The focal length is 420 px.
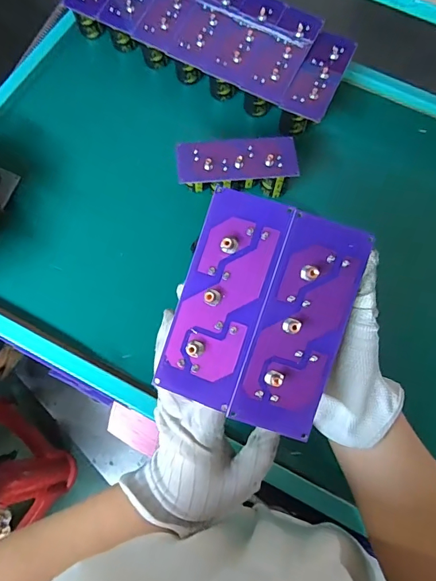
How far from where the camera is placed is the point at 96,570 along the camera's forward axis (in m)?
0.221

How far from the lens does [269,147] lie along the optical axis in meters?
0.488

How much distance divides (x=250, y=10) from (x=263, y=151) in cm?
21.7

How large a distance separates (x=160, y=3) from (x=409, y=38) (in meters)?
1.167

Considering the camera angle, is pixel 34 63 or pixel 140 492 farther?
pixel 34 63

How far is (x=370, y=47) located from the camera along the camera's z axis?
142.6 cm

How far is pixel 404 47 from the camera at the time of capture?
1.388 m

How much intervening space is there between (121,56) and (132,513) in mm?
580

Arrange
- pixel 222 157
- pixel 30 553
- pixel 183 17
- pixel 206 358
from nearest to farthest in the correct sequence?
pixel 206 358 < pixel 30 553 < pixel 222 157 < pixel 183 17

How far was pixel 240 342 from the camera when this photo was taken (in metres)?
0.266

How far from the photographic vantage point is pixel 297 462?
16.94 inches

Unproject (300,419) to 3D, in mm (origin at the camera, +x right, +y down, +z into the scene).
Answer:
(53, 83, 266)

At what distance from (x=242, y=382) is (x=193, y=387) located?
0.034 meters

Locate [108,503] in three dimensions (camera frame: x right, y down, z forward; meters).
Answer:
(-0.083, 0.162, 0.315)

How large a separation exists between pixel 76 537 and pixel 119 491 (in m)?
0.041

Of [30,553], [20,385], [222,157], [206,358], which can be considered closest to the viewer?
[206,358]

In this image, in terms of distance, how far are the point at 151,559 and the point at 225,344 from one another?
0.130 metres

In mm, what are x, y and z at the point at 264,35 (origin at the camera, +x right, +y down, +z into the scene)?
(61, -331, 539)

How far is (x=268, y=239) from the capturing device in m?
0.265

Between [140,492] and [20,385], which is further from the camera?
[20,385]

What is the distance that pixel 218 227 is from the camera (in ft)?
0.886

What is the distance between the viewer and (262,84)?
20.60 inches

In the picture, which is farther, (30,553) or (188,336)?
(30,553)
